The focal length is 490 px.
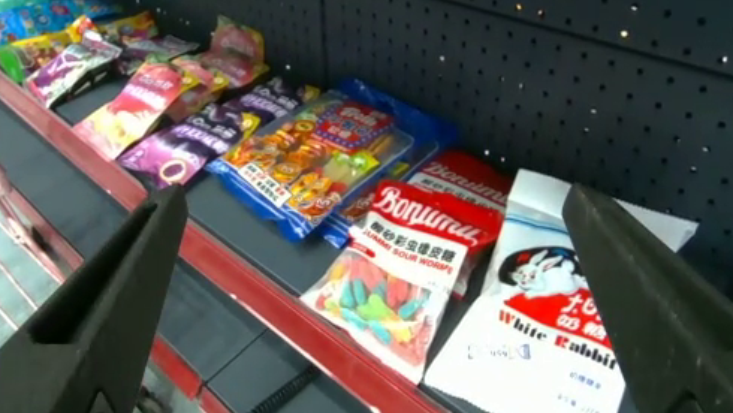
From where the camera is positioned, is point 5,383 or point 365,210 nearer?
point 5,383

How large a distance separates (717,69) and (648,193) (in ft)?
0.44

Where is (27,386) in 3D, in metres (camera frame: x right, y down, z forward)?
(-0.049, 0.026, 0.067)

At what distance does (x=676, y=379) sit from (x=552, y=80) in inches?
17.95

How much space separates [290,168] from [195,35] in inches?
19.15

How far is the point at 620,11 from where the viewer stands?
1.400 feet

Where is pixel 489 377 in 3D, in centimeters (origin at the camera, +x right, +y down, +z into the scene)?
(9.3, 13.1, 37.9)

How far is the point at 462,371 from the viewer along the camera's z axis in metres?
0.39

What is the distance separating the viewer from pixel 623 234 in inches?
4.31

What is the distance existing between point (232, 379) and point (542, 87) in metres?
0.65

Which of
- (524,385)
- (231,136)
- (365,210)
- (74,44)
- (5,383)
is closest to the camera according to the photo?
(5,383)

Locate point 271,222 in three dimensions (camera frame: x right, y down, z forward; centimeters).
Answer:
(-9.9, 1.7, 50.4)

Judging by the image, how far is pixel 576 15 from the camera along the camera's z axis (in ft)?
1.48

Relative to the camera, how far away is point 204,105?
0.67 m

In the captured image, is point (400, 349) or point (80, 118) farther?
point (80, 118)

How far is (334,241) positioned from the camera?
485 millimetres

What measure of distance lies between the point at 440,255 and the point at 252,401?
0.52 m

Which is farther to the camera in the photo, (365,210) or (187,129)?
(187,129)

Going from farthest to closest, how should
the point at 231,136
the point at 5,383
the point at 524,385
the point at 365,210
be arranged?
the point at 231,136, the point at 365,210, the point at 524,385, the point at 5,383

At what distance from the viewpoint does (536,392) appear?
0.37 m

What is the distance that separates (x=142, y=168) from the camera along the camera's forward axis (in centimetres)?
55.8

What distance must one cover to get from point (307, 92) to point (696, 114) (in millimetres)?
430

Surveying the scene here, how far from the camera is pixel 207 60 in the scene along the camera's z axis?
75.7cm
